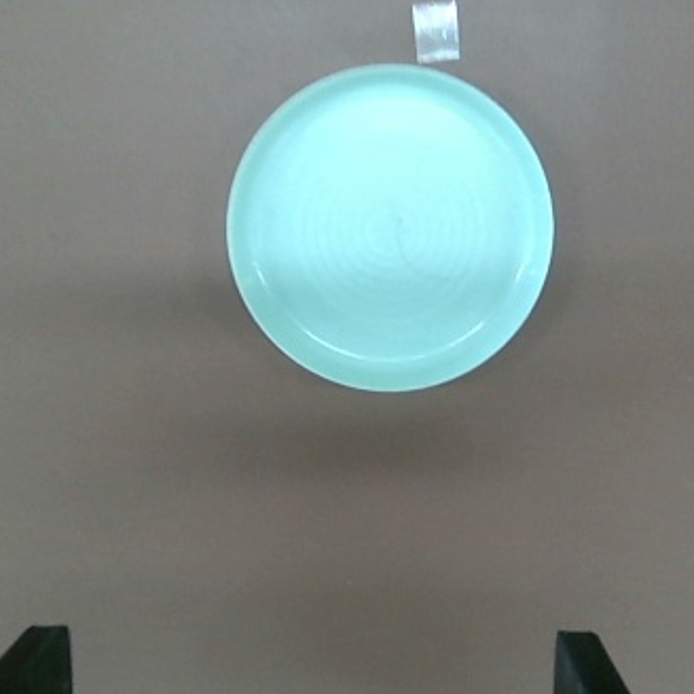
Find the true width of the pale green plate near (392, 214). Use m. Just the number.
0.184
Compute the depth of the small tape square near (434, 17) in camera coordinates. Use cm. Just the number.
45.0
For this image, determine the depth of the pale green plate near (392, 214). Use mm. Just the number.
475
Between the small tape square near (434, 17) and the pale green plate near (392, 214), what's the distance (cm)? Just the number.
11.0
